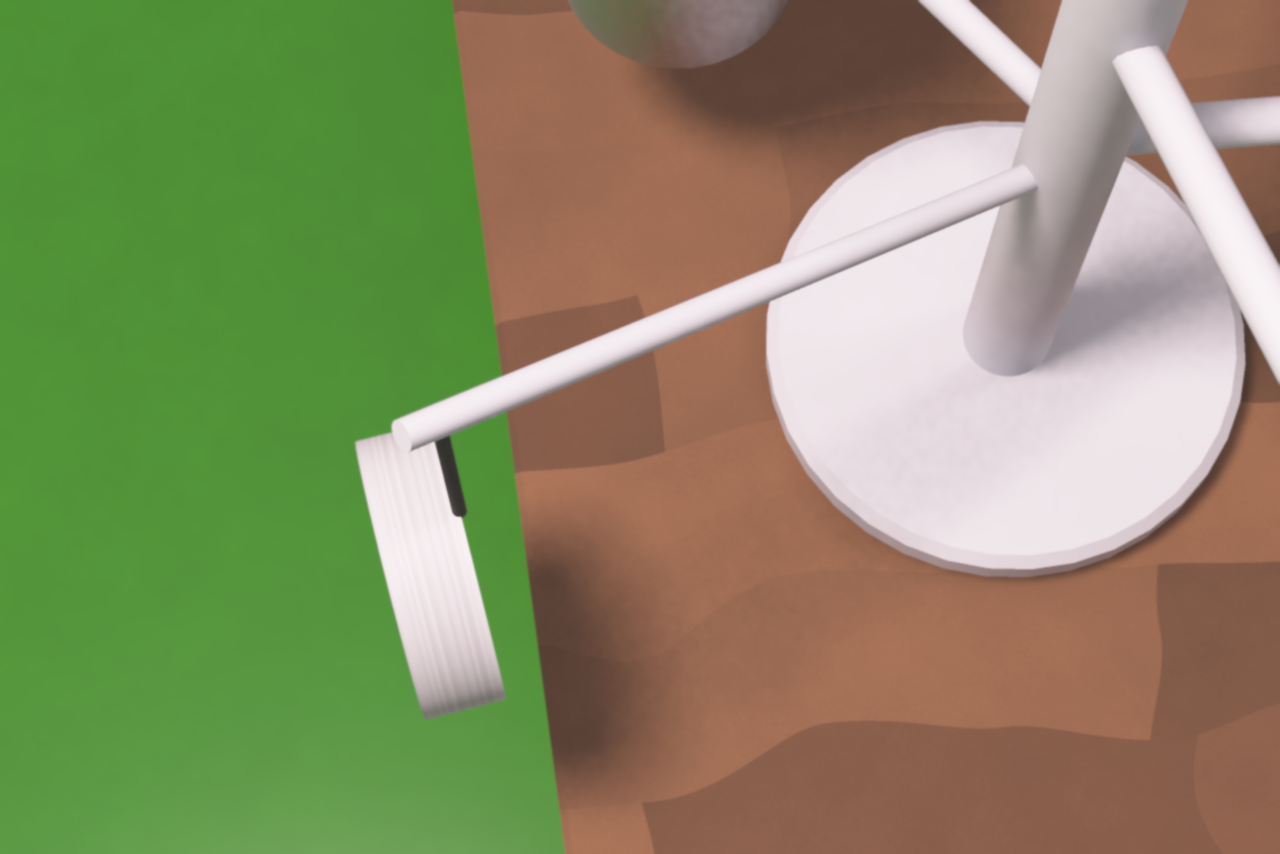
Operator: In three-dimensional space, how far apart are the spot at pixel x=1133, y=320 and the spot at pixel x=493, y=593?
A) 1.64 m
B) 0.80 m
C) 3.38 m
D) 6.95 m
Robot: B)
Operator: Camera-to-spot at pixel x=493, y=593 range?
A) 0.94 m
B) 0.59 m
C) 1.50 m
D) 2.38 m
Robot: C)
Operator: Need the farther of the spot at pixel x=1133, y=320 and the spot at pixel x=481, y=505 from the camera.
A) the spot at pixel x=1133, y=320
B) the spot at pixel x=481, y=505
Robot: B)
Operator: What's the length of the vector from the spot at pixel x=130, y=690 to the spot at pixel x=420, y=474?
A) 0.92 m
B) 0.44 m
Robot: A)
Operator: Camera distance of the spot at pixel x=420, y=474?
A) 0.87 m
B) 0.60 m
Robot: B)
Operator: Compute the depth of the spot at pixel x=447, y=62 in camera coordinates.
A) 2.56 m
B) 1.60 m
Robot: B)
